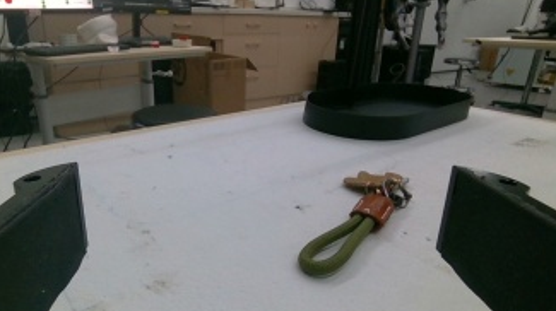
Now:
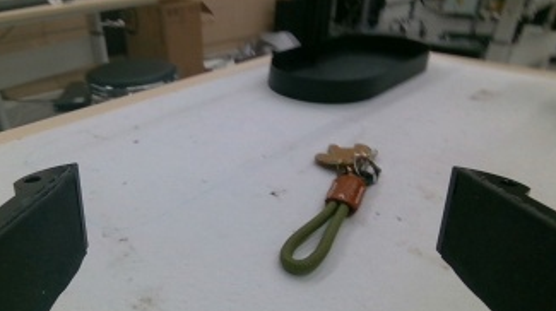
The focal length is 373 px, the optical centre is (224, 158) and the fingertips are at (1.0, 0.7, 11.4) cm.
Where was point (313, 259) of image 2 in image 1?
[332, 262]
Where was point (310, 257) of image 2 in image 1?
[329, 259]
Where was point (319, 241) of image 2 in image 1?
[339, 248]
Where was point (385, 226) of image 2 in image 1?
[412, 244]
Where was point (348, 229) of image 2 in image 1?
[372, 243]
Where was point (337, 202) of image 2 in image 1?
[362, 215]
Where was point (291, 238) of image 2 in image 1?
[311, 242]
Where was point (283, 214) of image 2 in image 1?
[305, 225]
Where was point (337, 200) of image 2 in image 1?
[362, 214]
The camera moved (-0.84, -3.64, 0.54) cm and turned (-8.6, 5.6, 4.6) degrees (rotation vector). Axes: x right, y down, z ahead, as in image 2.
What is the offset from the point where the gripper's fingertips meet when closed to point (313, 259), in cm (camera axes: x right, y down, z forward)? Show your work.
Match in image 1: (332, 262)
Lens distortion: small
Corrected for the turn = (332, 262) rotated by (8.6, -5.6, -4.6) degrees = (296, 195)
Shift in y = 195 - 259 = -64 px
Pixels from centre = 195 - 158 = 37 px
Depth = (focal length * move down - pixels from centre * move ahead) / shift = (373 * (-3.64) - 37 * 0.54) / (-64) = (-1357.72 - 19.98) / (-64) = -1377.7 / (-64) = 21.5 cm
Right of the camera = (x - centre x) * depth / focal length = (313 - 224) * 21.5 / 373 = 5.1 cm
Down from the camera = (y - centre y) * depth / focal length = (259 - 158) * 21.5 / 373 = 5.8 cm
Offset = (right, down, depth) - fingertips = (5.1, 5.8, 21.5) - (1.0, 0.7, 11.4) = (4.1, 5.1, 10.1) cm
Between the fingers? no
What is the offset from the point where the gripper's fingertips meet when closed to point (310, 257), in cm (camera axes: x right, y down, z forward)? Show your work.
Match in image 1: (329, 259)
Lens distortion: small
Corrected for the turn = (329, 259) rotated by (8.6, -5.6, -4.6) degrees = (293, 192)
Shift in y = 192 - 257 = -65 px
Pixels from centre = 192 - 158 = 34 px
Depth = (focal length * move down - pixels from centre * move ahead) / shift = (373 * (-3.64) - 34 * 0.54) / (-65) = (-1357.72 - 18.36) / (-65) = -1376.08 / (-65) = 21.2 cm
Right of the camera = (x - centre x) * depth / focal length = (310 - 224) * 21.2 / 373 = 4.9 cm
Down from the camera = (y - centre y) * depth / focal length = (257 - 158) * 21.2 / 373 = 5.6 cm
Offset = (right, down, depth) - fingertips = (4.9, 5.6, 21.2) - (1.0, 0.7, 11.4) = (3.9, 4.9, 9.8) cm
Between the fingers? no
